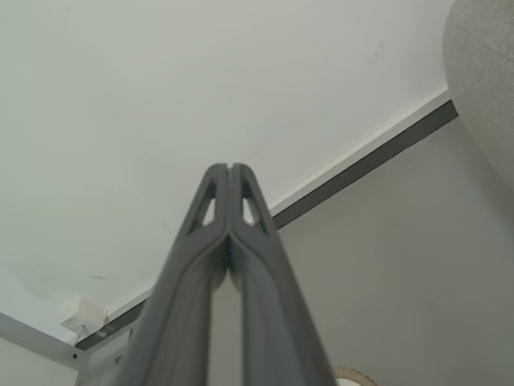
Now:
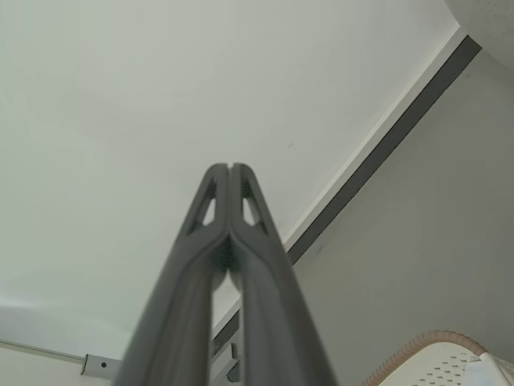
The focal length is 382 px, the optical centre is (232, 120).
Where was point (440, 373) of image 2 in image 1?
out of view
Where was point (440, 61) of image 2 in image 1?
[411, 120]
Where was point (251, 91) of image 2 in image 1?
[232, 91]
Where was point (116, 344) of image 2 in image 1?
[9, 298]
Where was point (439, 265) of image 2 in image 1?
[355, 306]
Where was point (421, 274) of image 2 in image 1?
[336, 310]
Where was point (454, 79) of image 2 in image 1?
[418, 140]
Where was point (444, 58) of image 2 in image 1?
[416, 118]
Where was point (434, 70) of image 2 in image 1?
[403, 127]
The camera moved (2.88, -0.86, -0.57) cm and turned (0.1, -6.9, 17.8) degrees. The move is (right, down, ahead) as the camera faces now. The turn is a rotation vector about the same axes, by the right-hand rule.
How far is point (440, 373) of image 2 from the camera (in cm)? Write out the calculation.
In image 1: out of view, so can't triangulate
Depth by eye ≈ 38.7 cm
